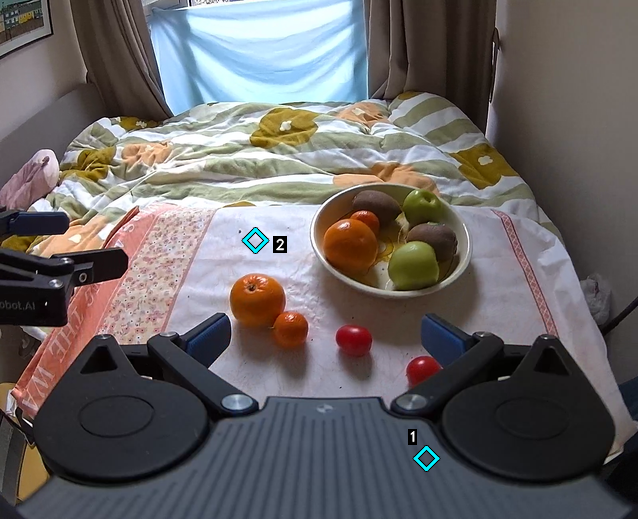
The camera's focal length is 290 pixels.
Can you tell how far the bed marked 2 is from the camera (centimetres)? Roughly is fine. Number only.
41

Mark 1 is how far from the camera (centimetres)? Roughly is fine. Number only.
4

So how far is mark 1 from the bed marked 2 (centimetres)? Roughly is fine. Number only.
39

